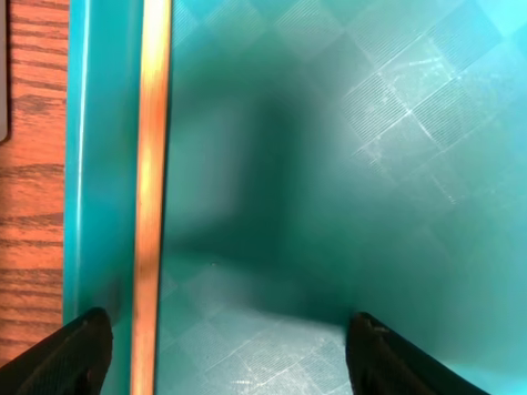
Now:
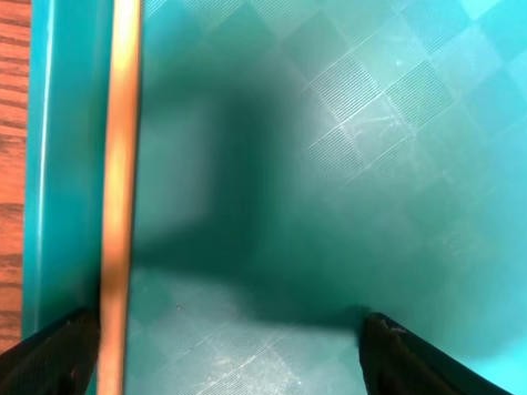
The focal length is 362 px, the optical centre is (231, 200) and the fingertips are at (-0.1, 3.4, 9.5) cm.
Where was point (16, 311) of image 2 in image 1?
[57, 271]
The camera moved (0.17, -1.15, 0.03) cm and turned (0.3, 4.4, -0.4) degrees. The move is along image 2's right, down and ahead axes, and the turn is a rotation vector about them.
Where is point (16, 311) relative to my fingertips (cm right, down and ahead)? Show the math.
In image 1: (57, 271)
Lens distortion: small
Without the rotation = (57, 271) rotated by (-0.3, -4.4, 0.4) degrees = (21, 275)
Parallax in y = 275 - 311 = -36 px
Pixels from centre = 275 - 200 = 75 px
Depth = (focal length * move down - pixels from centre * move ahead) / parallax = (362 * (-1.15) - 75 * 0.03) / (-36) = (-416.3 - 2.25) / (-36) = -418.55 / (-36) = 11.6 cm
Right of the camera = (x - centre x) * depth / focal length = (16 - 231) * 11.6 / 362 = -6.9 cm
Down from the camera = (y - centre y) * depth / focal length = (311 - 200) * 11.6 / 362 = 3.6 cm
From the fingertips = (right, down, depth) - fingertips = (-6.9, 3.6, 11.6) - (-0.1, 3.4, 9.5) = (-6.8, 0.2, 2.1) cm
Would the fingertips close on that exact spot? no
